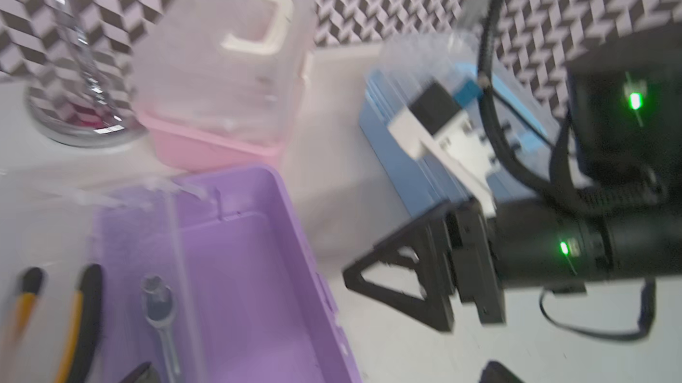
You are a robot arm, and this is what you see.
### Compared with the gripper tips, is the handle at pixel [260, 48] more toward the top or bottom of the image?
top

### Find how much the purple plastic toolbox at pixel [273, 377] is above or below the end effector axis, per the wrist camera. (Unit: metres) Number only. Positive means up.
-0.182

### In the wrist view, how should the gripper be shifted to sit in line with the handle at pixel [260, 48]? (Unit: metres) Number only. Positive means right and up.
(-0.036, +0.053)

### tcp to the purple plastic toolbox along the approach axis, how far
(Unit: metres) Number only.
0.117

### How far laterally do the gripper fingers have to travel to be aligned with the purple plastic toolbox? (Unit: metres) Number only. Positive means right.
-0.021

